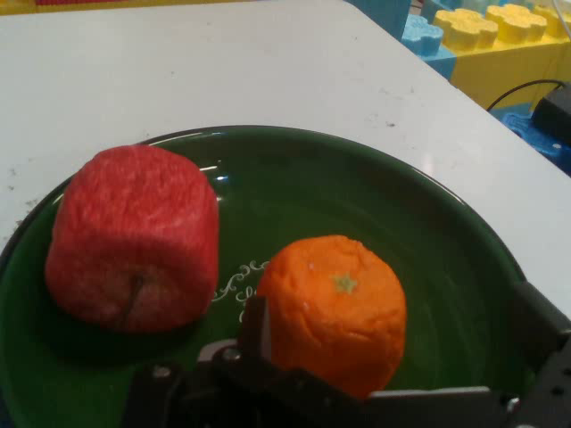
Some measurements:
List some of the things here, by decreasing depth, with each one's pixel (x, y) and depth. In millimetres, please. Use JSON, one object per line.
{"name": "yellow toy block", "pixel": [508, 48], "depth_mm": 1144}
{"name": "blue toy block", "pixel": [424, 39], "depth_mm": 1044}
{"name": "blue toy block", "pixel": [558, 152], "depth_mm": 791}
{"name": "dark green plate", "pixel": [275, 188], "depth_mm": 303}
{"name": "red toy apple", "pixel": [134, 246], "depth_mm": 191}
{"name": "orange toy fruit", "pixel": [337, 310], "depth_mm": 190}

